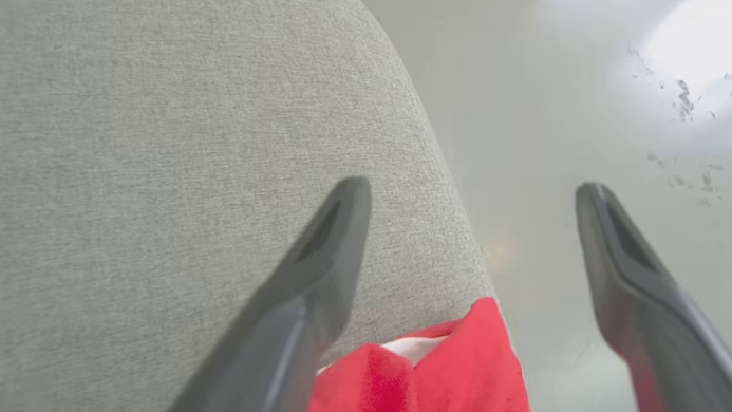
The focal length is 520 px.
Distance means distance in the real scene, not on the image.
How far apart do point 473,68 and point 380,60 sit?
52.3 centimetres

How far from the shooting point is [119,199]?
0.753 feet

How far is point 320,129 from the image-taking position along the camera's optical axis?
275 millimetres

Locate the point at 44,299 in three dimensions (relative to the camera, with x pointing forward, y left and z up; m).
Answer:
(0.208, 0.112, -0.032)

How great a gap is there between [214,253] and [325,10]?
0.17m

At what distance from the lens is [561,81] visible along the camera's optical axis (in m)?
0.83

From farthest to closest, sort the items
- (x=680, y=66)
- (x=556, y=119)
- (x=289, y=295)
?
1. (x=680, y=66)
2. (x=556, y=119)
3. (x=289, y=295)

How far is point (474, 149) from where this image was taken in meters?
0.74

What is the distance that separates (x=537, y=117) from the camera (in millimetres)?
791

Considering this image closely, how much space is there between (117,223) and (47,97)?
6.5 centimetres

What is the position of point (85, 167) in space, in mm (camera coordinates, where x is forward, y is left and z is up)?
(230, 112, 16)

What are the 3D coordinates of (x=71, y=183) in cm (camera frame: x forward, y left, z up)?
(22.6, 11.5, 1.0)

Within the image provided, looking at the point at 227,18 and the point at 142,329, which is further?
the point at 227,18

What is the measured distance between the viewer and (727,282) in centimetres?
75.5

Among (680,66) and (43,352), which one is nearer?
(43,352)

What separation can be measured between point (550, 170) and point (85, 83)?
25.62 inches

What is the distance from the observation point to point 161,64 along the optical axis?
0.853 ft

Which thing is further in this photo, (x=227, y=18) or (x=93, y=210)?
(x=227, y=18)

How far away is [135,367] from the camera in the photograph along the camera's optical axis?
0.686ft

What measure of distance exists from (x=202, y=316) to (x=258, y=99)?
10.7 centimetres

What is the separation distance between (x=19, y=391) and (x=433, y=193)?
190mm

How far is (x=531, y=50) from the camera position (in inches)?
33.16

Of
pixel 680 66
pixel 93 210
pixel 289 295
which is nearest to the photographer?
pixel 289 295
